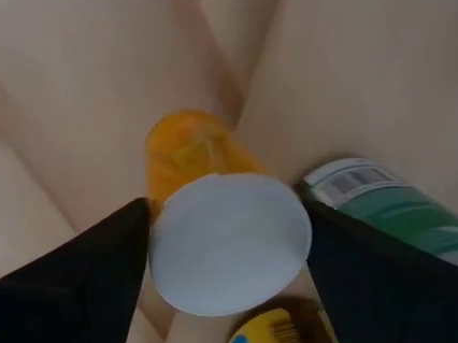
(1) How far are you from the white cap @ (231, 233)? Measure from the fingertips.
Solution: 2.0 centimetres
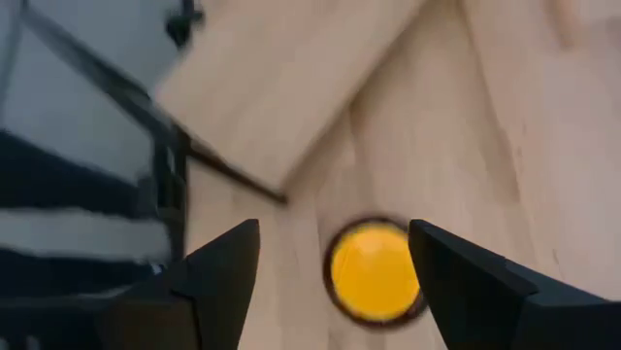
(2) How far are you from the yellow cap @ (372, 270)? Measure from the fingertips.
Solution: 6.6 centimetres
